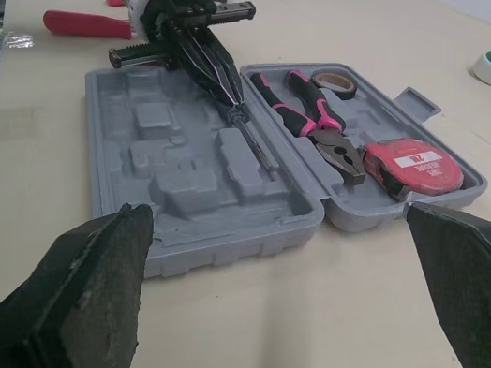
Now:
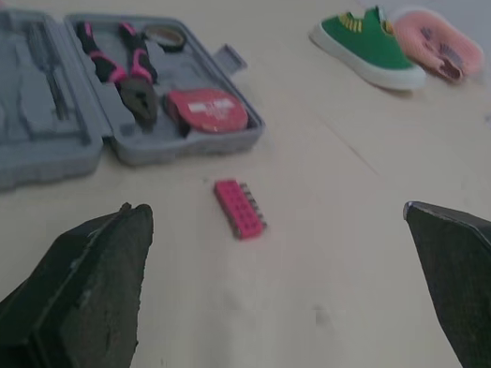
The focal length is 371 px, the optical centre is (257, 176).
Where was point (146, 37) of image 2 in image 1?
[318, 85]
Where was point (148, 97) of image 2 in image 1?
[349, 152]
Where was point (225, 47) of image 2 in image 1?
[408, 90]
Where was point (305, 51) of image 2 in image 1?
[474, 89]
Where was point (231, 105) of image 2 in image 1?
[440, 158]
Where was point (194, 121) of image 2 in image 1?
[407, 178]
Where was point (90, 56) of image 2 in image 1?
[274, 108]
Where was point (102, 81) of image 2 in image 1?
[295, 136]
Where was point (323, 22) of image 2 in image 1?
[489, 55]
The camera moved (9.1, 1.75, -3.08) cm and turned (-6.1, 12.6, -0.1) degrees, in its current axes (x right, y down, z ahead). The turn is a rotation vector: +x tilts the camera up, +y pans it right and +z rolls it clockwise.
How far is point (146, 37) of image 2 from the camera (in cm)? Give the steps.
Same point in image 1: (318, 85)
Lens distortion: small
Without the rotation = (318, 85) rotated by (6.1, -12.6, 0.1) degrees = (237, 43)
Disparity in x = 237 - 146 = 91 px
Pixels from centre = 237 - 257 = -20 px
Depth = (focal length * move right - pixels from centre * move ahead) / disparity = (371 * 9.1 - (-20) * (-3.08)) / 91 = (3376.1 - 61.6) / 91 = 3314.5 / 91 = 36.4 cm
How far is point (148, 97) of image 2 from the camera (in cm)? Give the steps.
Same point in image 1: (349, 152)
Lens distortion: small
Without the rotation = (349, 152) rotated by (6.1, -12.6, 0.1) degrees = (266, 113)
Disparity in x = 266 - 148 = 118 px
Pixels from centre = 266 - 257 = 9 px
Depth = (focal length * move right - pixels from centre * move ahead) / disparity = (371 * 9.1 - 9 * (-3.08)) / 118 = (3376.1 - (-27.72)) / 118 = 3403.82 / 118 = 28.8 cm
